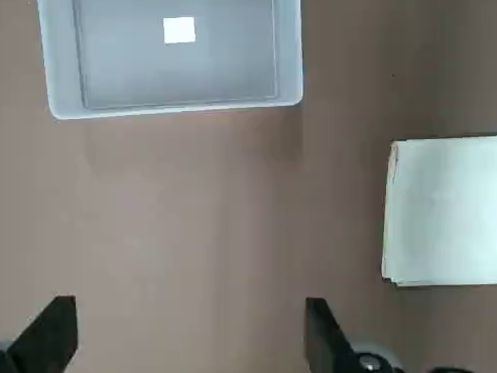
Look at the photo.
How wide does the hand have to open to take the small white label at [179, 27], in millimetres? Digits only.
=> 45
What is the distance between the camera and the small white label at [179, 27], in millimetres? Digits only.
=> 579
